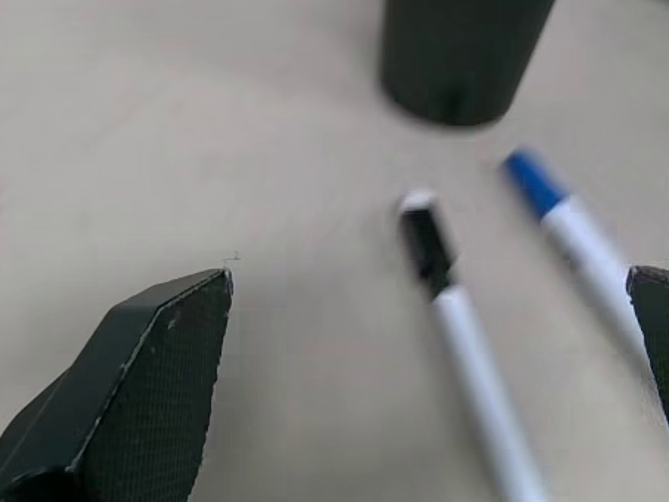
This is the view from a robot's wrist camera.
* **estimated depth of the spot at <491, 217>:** 19 centimeters
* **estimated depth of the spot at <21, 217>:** 18 centimeters
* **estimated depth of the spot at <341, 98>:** 22 centimeters
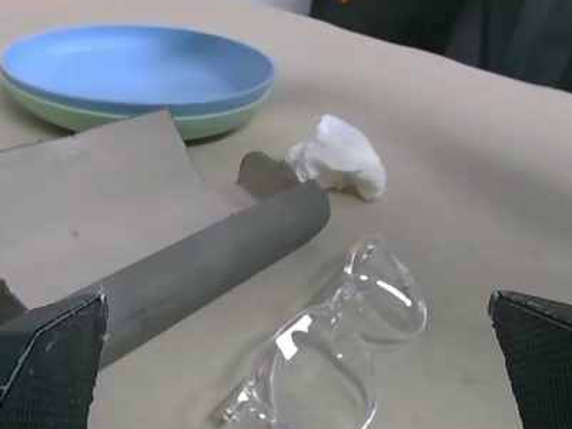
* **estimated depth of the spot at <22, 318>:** 8 centimeters
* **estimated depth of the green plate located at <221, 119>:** 33 centimeters
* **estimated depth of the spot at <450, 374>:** 19 centimeters
